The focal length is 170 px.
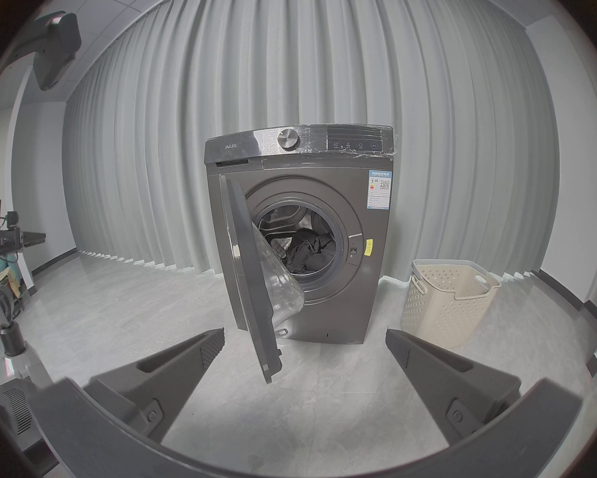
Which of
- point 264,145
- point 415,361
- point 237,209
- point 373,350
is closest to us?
point 415,361

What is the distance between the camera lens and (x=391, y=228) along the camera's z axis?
1.053 meters

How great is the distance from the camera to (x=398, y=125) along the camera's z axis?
0.815m

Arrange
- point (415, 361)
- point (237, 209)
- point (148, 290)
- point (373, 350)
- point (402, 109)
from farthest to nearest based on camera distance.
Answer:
point (148, 290), point (402, 109), point (373, 350), point (237, 209), point (415, 361)

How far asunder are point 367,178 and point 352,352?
0.685m

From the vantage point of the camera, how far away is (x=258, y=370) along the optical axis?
1.882 ft

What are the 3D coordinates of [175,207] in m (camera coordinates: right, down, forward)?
(-0.974, -0.251, 1.199)

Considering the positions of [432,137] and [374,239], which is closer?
[374,239]

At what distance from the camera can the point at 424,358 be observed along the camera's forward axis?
6.0cm

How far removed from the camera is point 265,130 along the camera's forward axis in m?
0.456

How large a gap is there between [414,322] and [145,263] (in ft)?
7.397

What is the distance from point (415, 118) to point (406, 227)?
678 mm

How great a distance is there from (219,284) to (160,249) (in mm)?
709

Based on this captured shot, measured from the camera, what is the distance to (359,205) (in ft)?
1.572

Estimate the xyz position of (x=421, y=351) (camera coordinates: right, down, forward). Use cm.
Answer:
(6.0, 5.5, 6.3)

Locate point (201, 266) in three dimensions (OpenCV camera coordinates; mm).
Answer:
(-783, 221, 1289)

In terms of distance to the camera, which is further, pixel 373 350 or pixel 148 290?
pixel 148 290

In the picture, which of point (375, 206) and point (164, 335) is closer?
point (375, 206)

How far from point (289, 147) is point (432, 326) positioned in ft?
2.674

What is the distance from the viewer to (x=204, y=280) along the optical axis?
1211 millimetres

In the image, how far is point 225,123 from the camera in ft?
3.018

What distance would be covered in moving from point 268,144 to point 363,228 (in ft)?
1.223

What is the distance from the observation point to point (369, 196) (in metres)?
0.465
